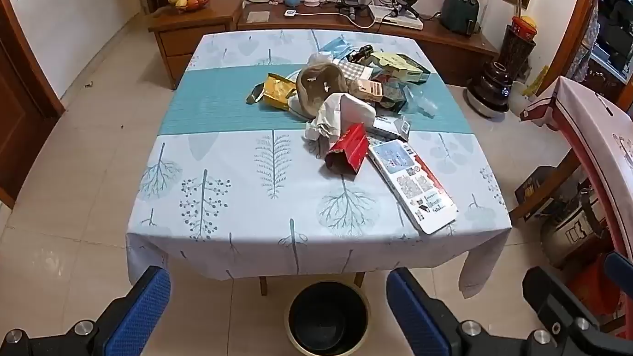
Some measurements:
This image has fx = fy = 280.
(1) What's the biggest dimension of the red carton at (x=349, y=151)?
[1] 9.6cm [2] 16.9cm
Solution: 1
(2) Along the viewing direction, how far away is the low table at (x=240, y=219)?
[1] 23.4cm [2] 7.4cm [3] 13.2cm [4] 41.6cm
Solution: 4
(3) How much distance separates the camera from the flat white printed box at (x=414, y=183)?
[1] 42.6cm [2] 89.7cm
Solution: 1
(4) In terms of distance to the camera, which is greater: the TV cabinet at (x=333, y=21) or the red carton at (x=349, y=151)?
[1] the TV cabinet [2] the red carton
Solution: 1
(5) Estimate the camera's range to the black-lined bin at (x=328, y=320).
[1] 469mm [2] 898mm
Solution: 2
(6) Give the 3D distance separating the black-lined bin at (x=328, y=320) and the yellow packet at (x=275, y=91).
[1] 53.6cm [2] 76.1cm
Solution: 2
